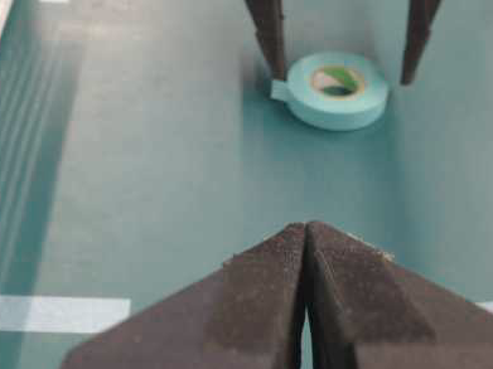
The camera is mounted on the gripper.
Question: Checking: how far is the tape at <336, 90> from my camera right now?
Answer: 438 mm

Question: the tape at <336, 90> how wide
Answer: 54 mm

